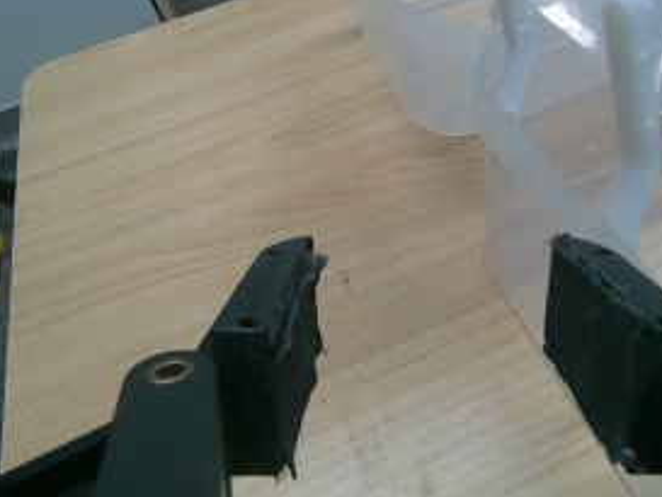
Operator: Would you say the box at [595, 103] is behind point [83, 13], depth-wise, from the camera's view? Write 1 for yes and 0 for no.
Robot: 0
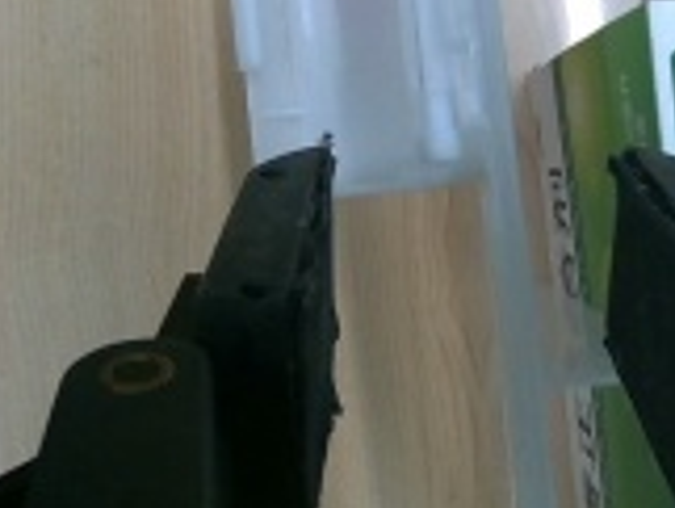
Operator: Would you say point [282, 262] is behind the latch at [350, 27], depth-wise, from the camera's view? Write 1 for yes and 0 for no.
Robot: 0
